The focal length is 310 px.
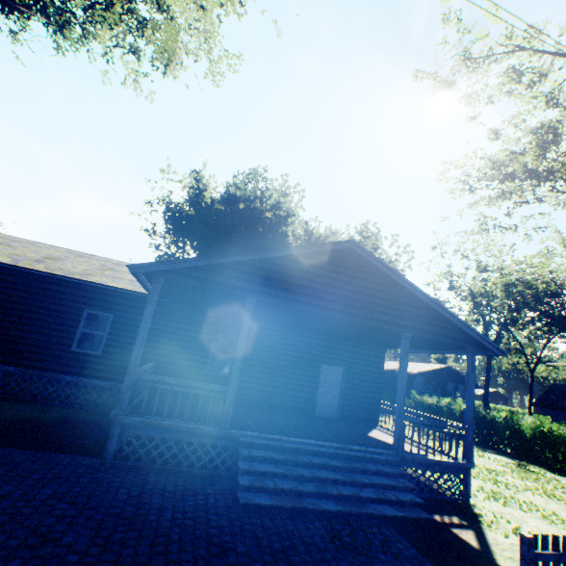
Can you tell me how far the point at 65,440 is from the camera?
7888 millimetres

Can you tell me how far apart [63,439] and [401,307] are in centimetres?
1021

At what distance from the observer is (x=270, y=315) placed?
1114 cm

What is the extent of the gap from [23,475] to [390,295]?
9.76 meters

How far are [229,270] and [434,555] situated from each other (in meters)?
7.44

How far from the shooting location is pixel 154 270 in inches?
294

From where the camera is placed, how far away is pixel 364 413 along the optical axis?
1403 cm

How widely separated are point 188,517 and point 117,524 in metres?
1.16

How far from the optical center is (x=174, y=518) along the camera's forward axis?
5.34m

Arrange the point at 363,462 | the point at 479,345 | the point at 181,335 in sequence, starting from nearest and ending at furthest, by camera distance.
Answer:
the point at 363,462 < the point at 479,345 < the point at 181,335

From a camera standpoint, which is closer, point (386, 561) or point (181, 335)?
point (386, 561)

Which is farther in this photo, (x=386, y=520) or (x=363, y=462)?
(x=363, y=462)

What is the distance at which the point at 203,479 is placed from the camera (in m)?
7.13

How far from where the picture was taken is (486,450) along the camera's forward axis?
19.2 m

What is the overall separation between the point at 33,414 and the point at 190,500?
22.5ft

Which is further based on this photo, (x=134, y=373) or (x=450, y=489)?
(x=450, y=489)

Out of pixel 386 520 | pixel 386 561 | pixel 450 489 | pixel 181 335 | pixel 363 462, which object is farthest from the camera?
pixel 181 335

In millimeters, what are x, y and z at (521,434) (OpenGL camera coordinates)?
(14655, -9334, -19333)

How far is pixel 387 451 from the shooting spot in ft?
28.5

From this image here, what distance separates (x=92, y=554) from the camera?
4.10m

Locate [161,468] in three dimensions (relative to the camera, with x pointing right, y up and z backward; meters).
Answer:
(-2.87, -4.36, -7.21)

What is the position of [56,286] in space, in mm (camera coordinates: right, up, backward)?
(-8693, -129, -11613)

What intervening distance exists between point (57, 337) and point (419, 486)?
1308 cm
